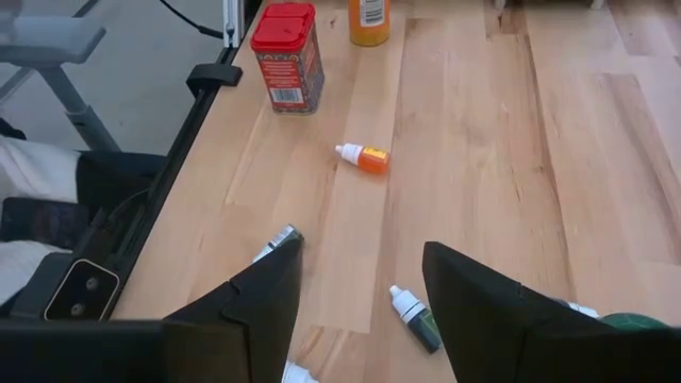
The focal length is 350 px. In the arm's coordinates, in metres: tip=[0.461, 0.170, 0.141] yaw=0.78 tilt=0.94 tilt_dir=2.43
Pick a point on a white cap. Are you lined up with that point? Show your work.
White cap: at (408, 304)
Where the gripper would land if it went straight down: (376, 340)
Error right in the image: about 0.023 m
Error up in the image: about 0.020 m
Image right, in the arm's axes = (cos(yaw), sin(yaw)) = (cos(0.78), sin(0.78)) = (0.711, 0.703)
Image up, in the arm's axes = (-sin(yaw), cos(yaw)) = (-0.703, 0.711)
Move = error right * image right + error up * image up = 0.023 * (0.711, 0.703) + 0.020 * (-0.703, 0.711) = (0.002, 0.030) m
New position = tip + move = (0.461, 0.170) + (0.002, 0.030) = (0.463, 0.200) m
Length of the move = sqrt(0.002^2 + 0.030^2) = 0.030 m
Lined up (within 0.02 m)? 0.030 >= 0.02, so no
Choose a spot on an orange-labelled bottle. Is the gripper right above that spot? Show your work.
Orange-labelled bottle: at (367, 157)
Where the gripper would land if it went straight down: (376, 340)
Error right in the image: about 0.001 m
Error up in the image: about 0.143 m
Image right, in the arm's axes = (cos(yaw), sin(yaw)) = (cos(0.78), sin(0.78)) = (0.711, 0.703)
Image up, in the arm's axes = (-sin(yaw), cos(yaw)) = (-0.703, 0.711)
Move = error right * image right + error up * image up = 0.001 * (0.711, 0.703) + 0.143 * (-0.703, 0.711) = (-0.100, 0.102) m
New position = tip + move = (0.461, 0.170) + (-0.100, 0.102) = (0.361, 0.272) m
Length of the move = sqrt((-0.100)^2 + 0.102^2) = 0.143 m
Lined up (within 0.02 m)? 0.143 >= 0.02, so no
